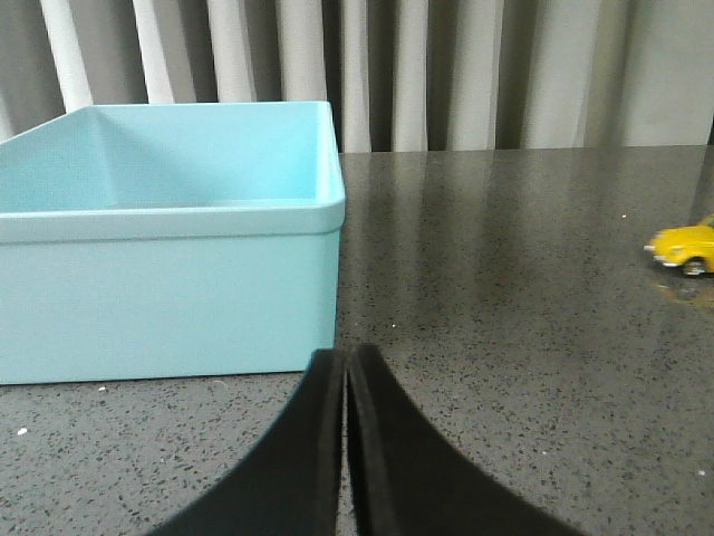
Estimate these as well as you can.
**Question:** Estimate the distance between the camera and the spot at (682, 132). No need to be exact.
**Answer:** Somewhere near 0.76 m.

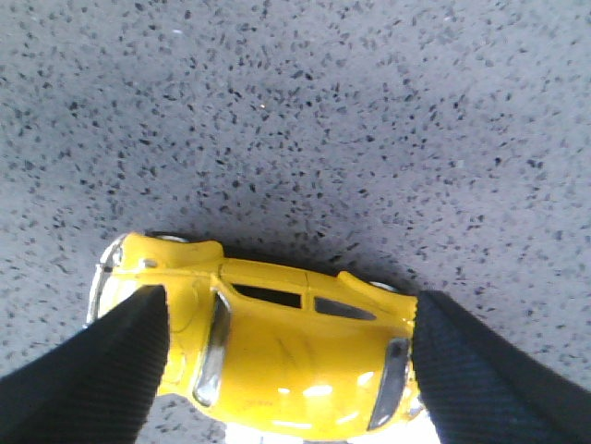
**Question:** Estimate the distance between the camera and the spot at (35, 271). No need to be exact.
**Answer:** Somewhere near 0.15 m.

